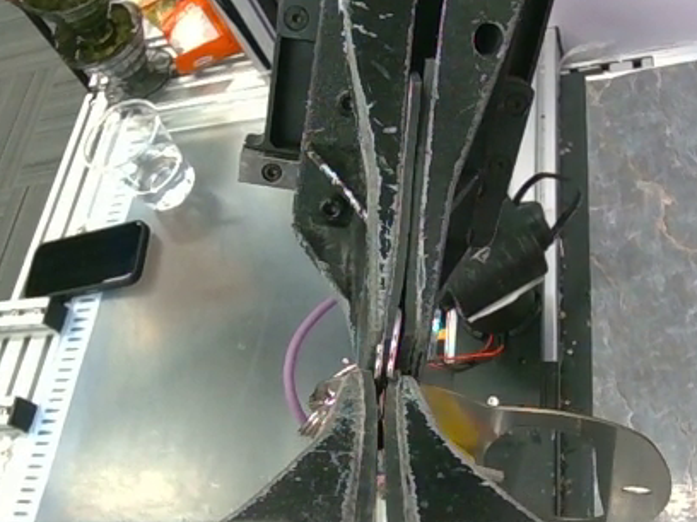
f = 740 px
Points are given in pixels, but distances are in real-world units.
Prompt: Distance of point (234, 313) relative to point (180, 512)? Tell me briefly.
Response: About 18.9 centimetres, straight-line.

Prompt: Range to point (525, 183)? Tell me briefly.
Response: Looks like 61.3 centimetres.

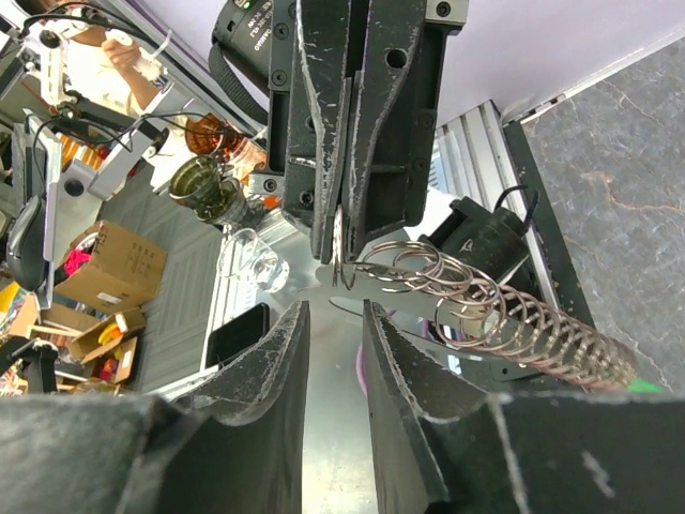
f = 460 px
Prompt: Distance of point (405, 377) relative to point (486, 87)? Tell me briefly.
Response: About 66.5 centimetres, straight-line.

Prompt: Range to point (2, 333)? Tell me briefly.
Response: Looks like 280.0 centimetres.

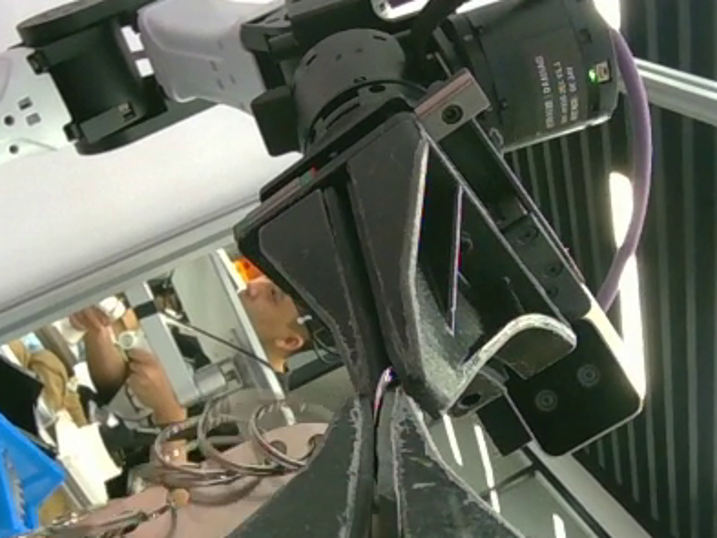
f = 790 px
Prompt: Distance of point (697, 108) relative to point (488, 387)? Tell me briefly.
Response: About 63.9 centimetres, straight-line.

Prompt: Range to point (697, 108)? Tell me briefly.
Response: Looks like 78.3 centimetres.

